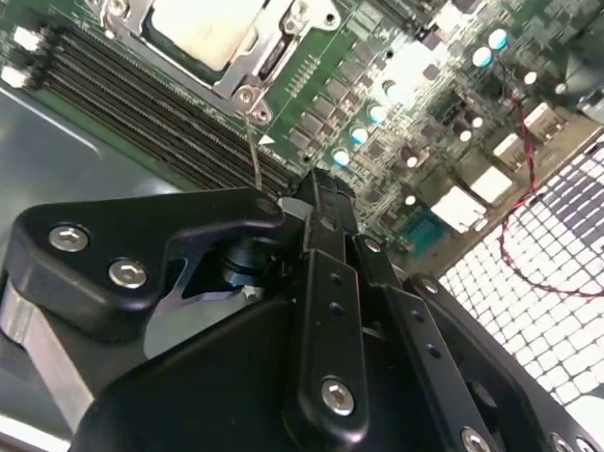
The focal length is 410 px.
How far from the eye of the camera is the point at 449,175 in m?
0.206

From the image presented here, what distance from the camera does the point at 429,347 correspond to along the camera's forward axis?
0.279ft

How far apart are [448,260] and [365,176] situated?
0.201ft

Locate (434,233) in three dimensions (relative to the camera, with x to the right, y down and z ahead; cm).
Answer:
(7.3, 0.4, 22.8)

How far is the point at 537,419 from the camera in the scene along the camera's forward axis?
0.083m

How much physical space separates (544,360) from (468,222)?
0.078 m

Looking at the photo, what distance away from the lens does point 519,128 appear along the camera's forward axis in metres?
0.194

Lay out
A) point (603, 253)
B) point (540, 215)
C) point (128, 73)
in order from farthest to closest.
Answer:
point (128, 73) → point (540, 215) → point (603, 253)

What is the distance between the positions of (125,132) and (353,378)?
194mm

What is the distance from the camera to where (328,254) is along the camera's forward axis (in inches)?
3.96

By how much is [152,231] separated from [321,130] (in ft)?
0.478

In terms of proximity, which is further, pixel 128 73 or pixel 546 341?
pixel 128 73

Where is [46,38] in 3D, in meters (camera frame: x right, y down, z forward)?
(-0.117, -0.086, 0.183)

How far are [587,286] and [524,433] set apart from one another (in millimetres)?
82

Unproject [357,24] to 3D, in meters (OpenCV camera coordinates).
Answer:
(0.025, -0.093, 0.186)

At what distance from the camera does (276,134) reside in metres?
0.214

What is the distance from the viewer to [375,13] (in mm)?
184

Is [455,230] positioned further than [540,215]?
Yes

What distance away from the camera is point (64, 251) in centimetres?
6.6

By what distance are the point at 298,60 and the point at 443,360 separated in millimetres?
158

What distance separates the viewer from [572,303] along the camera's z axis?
143mm

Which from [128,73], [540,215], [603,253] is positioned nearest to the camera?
[603,253]
